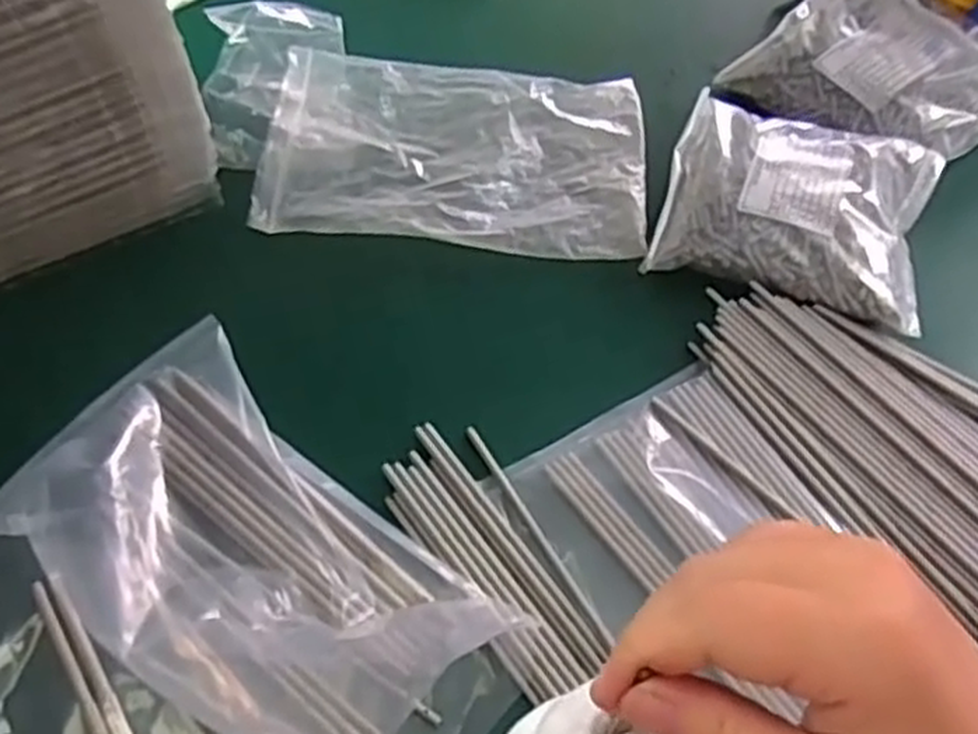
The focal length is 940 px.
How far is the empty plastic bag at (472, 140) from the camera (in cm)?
74.0
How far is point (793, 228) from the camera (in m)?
0.685
